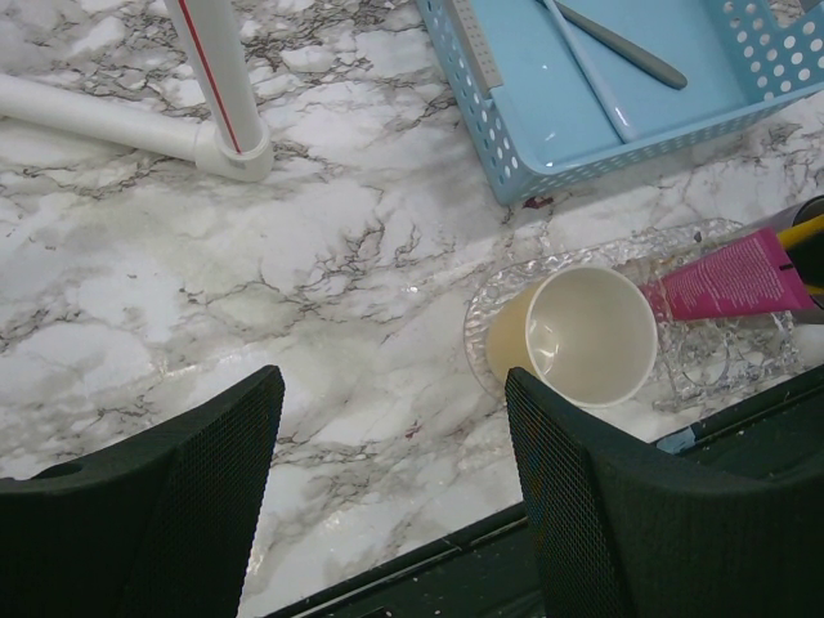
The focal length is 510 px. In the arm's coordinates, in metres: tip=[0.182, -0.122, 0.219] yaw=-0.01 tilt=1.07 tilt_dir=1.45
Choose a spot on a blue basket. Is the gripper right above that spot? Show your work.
Blue basket: at (515, 143)
Spot straight below the gripper: (347, 396)
Gap right in the image ≈ 0.094 m
Gap up in the image ≈ 0.153 m
Image right, in the arm's axes = (cos(yaw), sin(yaw)) = (cos(-0.01), sin(-0.01)) = (1.000, -0.010)
Image up, in the arm's axes = (-sin(yaw), cos(yaw)) = (0.010, 1.000)
Move = gap right × image right + gap up × image up = 0.094 × (1.000, -0.010) + 0.153 × (0.010, 1.000) = (0.096, 0.152) m
New position = tip + move = (0.182, -0.122) + (0.096, 0.152) = (0.278, 0.030) m
Distance to move = √(0.096² + 0.152²) = 0.180 m
Lined up (within 0.02 m)? 0.180 ≥ 0.02, so no
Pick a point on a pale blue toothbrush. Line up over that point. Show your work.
Pale blue toothbrush: at (603, 94)
Spot straight below the gripper: (347, 396)
Gap right in the image ≈ 0.206 m
Gap up in the image ≈ 0.249 m
Image right, in the arm's axes = (cos(yaw), sin(yaw)) = (cos(-0.01), sin(-0.01)) = (1.000, -0.010)
Image up, in the arm's axes = (-sin(yaw), cos(yaw)) = (0.010, 1.000)
Move = gap right × image right + gap up × image up = 0.206 × (1.000, -0.010) + 0.249 × (0.010, 1.000) = (0.208, 0.247) m
New position = tip + move = (0.182, -0.122) + (0.208, 0.247) = (0.390, 0.125) m
Distance to move = √(0.208² + 0.247²) = 0.323 m
Lined up before moving (within 0.02 m)? 0.323 ≥ 0.02, so no
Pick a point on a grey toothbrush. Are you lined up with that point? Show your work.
Grey toothbrush: at (625, 44)
Spot straight below the gripper: (347, 396)
Gap right in the image ≈ 0.227 m
Gap up in the image ≈ 0.297 m
Image right, in the arm's axes = (cos(yaw), sin(yaw)) = (cos(-0.01), sin(-0.01)) = (1.000, -0.010)
Image up, in the arm's axes = (-sin(yaw), cos(yaw)) = (0.010, 1.000)
Move = gap right × image right + gap up × image up = 0.227 × (1.000, -0.010) + 0.297 × (0.010, 1.000) = (0.230, 0.295) m
New position = tip + move = (0.182, -0.122) + (0.230, 0.295) = (0.412, 0.173) m
Distance to move = √(0.230² + 0.295²) = 0.374 m
Lined up (within 0.02 m)? 0.374 ≥ 0.02, so no
